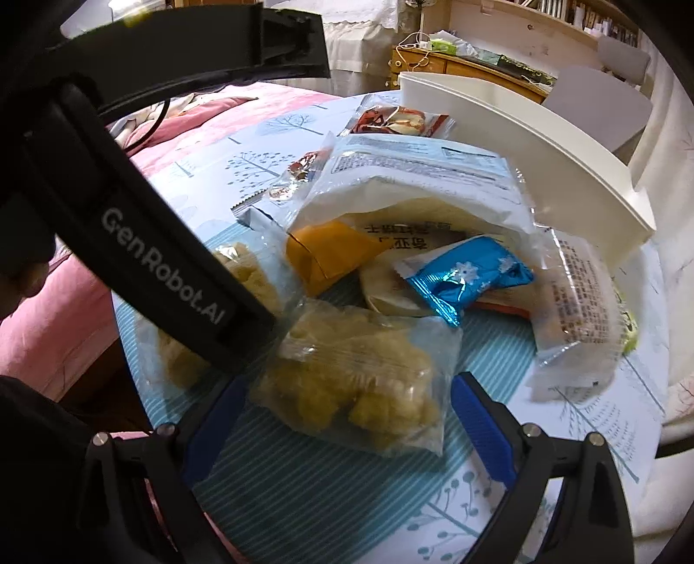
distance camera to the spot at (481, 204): 11 centimeters.
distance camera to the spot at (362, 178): 12 centimeters.
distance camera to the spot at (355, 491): 10 centimeters.
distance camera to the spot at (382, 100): 22 centimeters.
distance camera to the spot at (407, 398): 10 centimeters.
